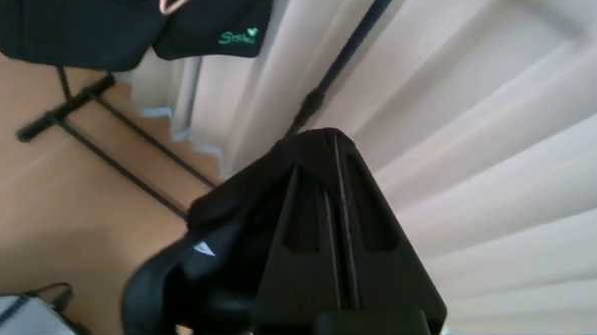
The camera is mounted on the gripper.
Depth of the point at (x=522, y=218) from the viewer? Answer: Roughly 79.8 cm from the viewpoint.
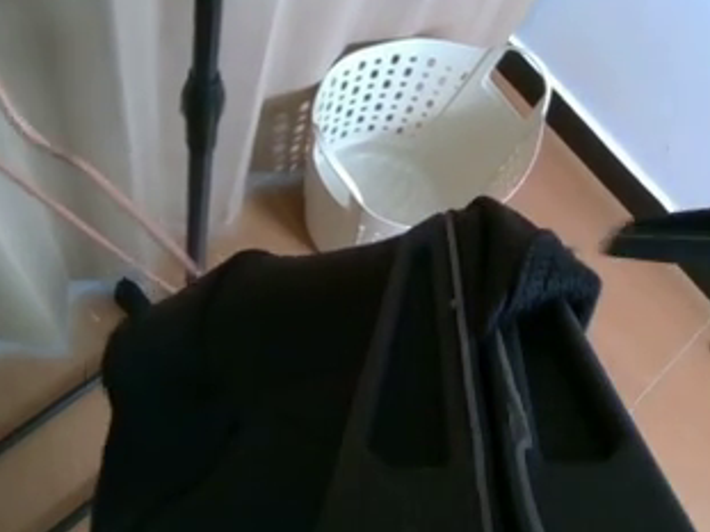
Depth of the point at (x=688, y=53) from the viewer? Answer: Roughly 141.3 cm from the viewpoint.
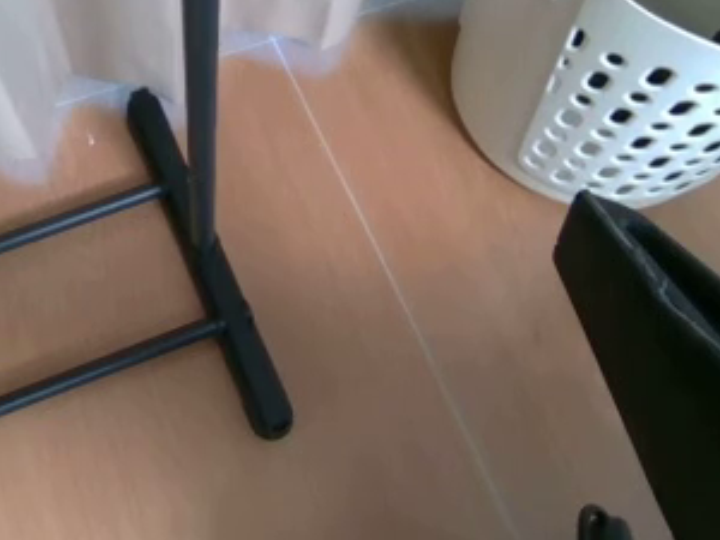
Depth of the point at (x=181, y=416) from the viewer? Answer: Roughly 77.8 cm from the viewpoint.
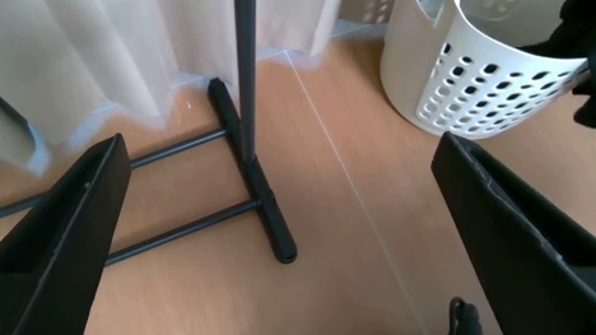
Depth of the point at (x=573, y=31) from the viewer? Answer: Roughly 67.2 cm from the viewpoint.
